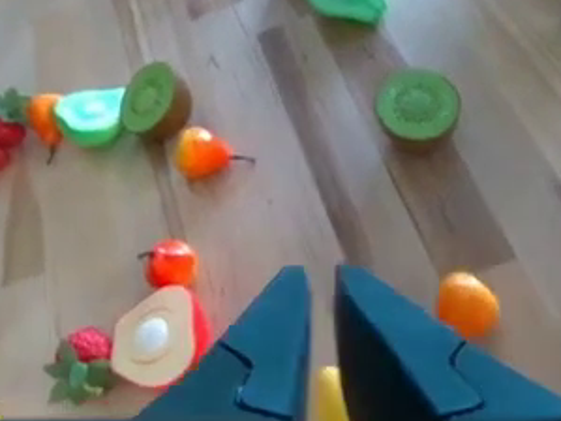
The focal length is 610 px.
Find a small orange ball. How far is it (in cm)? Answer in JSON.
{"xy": [470, 307], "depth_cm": 30.1}
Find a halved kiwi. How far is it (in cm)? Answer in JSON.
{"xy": [156, 108], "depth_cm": 39.8}
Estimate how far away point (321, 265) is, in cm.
35.3
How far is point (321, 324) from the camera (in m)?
0.336
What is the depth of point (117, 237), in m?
0.392
